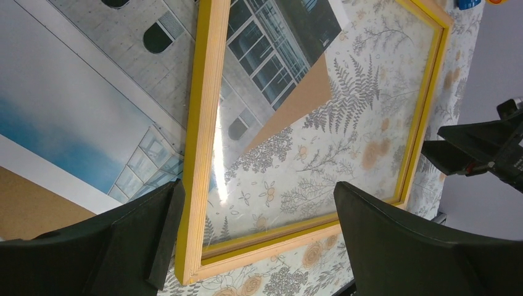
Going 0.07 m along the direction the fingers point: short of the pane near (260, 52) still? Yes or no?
Yes
